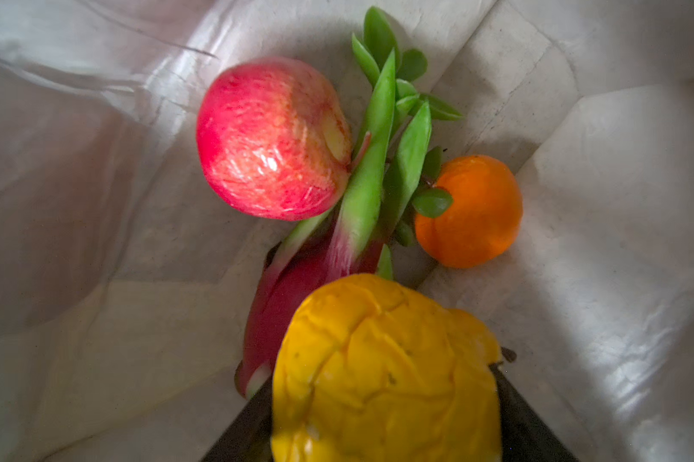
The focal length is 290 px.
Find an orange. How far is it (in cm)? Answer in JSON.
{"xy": [474, 211], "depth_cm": 14.9}
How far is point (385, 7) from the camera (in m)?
0.131
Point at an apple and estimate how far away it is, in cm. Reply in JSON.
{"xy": [269, 140], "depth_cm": 8.5}
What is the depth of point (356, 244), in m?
0.117
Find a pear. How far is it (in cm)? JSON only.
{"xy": [385, 366], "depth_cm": 6.3}
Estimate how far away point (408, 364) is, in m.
0.063
